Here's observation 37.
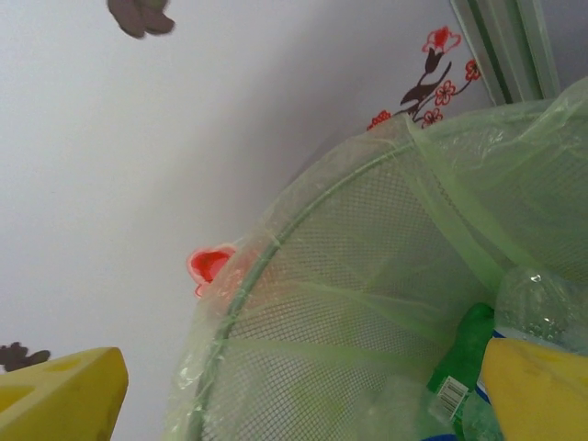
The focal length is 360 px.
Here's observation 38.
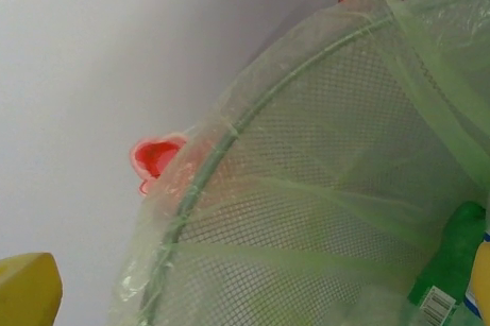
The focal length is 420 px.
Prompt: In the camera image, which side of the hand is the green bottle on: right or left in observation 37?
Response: Right

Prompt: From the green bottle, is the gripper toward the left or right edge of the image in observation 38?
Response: Left

